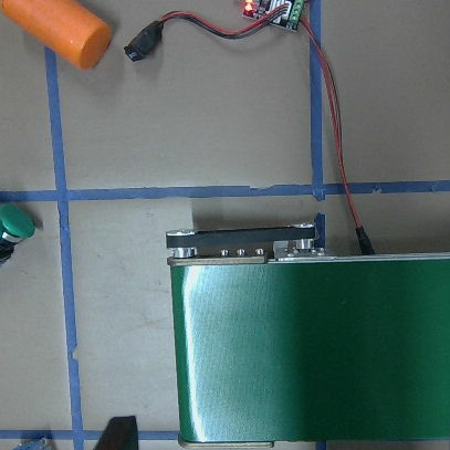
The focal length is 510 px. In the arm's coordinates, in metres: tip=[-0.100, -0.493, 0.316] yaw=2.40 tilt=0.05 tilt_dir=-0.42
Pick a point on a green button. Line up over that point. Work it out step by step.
Green button: pixel (18, 222)
Where the gripper would land: (282, 274)
Offset right in the picture ≈ -0.238 m
Offset up in the picture ≈ 0.039 m
Picture right, in the arm's axes = (cos(yaw), sin(yaw)) = (cos(2.40), sin(2.40)) = (-0.737, 0.675)
Picture up, in the arm's axes = (-sin(yaw), cos(yaw)) = (-0.675, -0.737)
Move = offset right × picture right + offset up × picture up = -0.238 × (-0.737, 0.675) + 0.039 × (-0.675, -0.737) = (0.149, -0.189) m
Target = tip + move = (-0.100, -0.493) + (0.149, -0.189) = (0.049, -0.682) m
Length of the move = √(0.149² + (-0.189)²) = 0.241 m
Lined up before the move (within 0.02 m)? 0.241 ≥ 0.02, so no
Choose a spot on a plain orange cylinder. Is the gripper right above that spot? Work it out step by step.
Plain orange cylinder: pixel (46, 12)
Where the gripper would land: (282, 274)
Offset right in the picture ≈ -0.192 m
Offset up in the picture ≈ 0.214 m
Picture right, in the arm's axes = (cos(yaw), sin(yaw)) = (cos(2.40), sin(2.40)) = (-0.737, 0.675)
Picture up, in the arm's axes = (-sin(yaw), cos(yaw)) = (-0.675, -0.737)
Move = offset right × picture right + offset up × picture up = -0.192 × (-0.737, 0.675) + 0.214 × (-0.675, -0.737) = (-0.003, -0.287) m
Target = tip + move = (-0.100, -0.493) + (-0.003, -0.287) = (-0.103, -0.780) m
Length of the move = √((-0.003)² + (-0.287)²) = 0.287 m
Lined up (within 0.02 m)? 0.287 ≥ 0.02, so no
